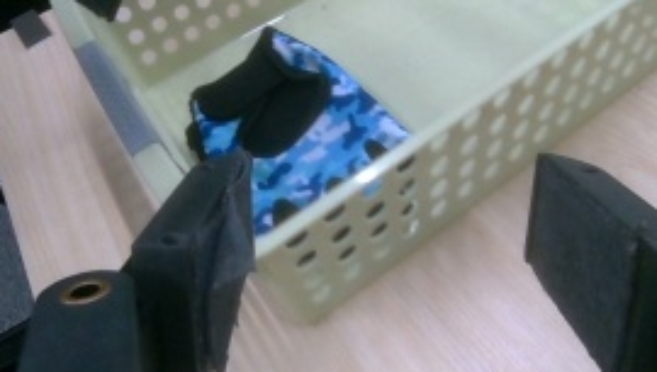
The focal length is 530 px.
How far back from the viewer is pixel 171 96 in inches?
12.79

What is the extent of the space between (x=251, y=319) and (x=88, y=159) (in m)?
0.149

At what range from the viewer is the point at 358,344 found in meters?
0.222

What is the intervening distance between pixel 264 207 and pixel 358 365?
0.258 feet

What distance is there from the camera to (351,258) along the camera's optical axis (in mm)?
207

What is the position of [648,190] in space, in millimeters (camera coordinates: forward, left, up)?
(234, -144, -2)

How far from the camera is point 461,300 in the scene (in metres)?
0.223

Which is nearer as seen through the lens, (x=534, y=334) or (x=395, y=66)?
(x=534, y=334)

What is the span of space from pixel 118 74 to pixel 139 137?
4.7 centimetres

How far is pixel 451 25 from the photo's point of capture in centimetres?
31.6

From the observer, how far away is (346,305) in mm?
232

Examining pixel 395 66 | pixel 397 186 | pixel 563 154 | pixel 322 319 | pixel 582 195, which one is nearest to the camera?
pixel 582 195

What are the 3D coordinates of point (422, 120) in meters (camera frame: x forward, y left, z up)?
(0.279, -0.050, 0.035)

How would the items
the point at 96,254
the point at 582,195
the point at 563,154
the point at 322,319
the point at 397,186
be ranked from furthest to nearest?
1. the point at 96,254
2. the point at 563,154
3. the point at 322,319
4. the point at 397,186
5. the point at 582,195

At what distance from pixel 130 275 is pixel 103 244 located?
0.745 feet

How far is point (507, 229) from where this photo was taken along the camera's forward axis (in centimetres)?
23.6

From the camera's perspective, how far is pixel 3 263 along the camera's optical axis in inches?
42.66

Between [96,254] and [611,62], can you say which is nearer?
[611,62]

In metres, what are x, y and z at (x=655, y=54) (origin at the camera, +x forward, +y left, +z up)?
(0.251, -0.161, 0.065)

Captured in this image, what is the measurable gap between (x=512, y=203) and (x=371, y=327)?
86 mm

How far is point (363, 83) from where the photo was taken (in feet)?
0.996

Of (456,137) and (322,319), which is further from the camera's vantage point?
(322,319)

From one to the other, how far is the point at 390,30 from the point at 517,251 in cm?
16.3
